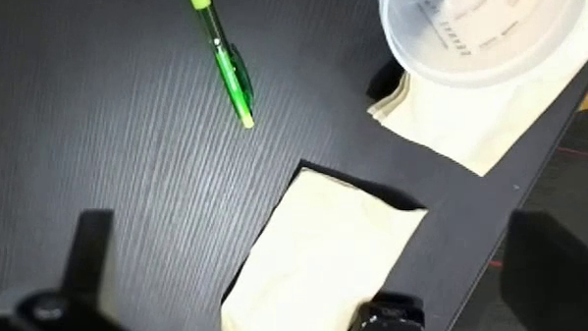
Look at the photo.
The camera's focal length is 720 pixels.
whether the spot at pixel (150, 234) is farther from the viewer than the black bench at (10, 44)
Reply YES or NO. YES
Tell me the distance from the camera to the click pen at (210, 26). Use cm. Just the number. 44.5
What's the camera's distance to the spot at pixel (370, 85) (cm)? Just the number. 49.0
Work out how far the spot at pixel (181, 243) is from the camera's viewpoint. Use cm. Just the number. 53.9
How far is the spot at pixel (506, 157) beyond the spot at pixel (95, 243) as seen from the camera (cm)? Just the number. 40.3
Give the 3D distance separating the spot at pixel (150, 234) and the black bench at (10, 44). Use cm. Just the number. 17.5
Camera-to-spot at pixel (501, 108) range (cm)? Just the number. 50.5
